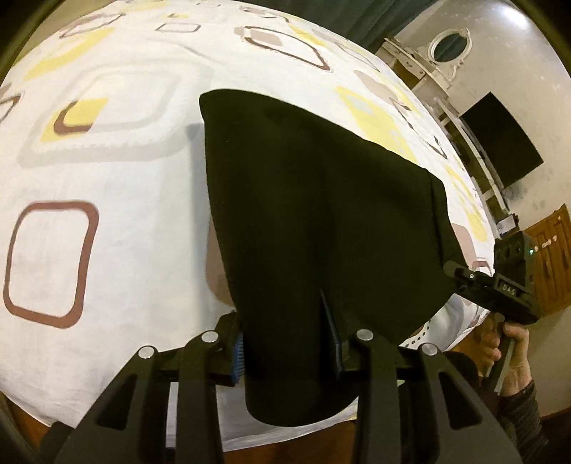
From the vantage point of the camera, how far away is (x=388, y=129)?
38.9 centimetres

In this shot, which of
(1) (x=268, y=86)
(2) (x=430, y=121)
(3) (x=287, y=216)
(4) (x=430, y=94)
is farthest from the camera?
(4) (x=430, y=94)

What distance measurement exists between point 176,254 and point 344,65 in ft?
2.327

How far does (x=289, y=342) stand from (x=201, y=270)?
0.080 meters

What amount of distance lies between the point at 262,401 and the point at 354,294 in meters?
0.089

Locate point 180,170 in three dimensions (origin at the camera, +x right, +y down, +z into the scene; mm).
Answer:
(-88, -56, 157)

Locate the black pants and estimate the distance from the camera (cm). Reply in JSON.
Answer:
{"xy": [321, 221], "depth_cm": 13.2}

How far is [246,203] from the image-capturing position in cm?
10.8

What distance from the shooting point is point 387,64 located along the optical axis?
181.2 cm

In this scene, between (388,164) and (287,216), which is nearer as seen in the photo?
(287,216)

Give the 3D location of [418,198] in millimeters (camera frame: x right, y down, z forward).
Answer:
(142, -44, 204)

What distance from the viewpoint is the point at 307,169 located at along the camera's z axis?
14.0cm

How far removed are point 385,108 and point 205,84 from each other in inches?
18.14

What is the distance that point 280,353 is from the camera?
0.087 metres

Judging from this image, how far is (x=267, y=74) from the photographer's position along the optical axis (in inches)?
11.06

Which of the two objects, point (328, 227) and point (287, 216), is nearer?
point (287, 216)

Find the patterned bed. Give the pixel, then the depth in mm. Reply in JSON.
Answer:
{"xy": [107, 161], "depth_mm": 130}

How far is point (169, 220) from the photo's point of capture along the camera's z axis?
0.140 meters

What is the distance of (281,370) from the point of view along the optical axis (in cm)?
8.5
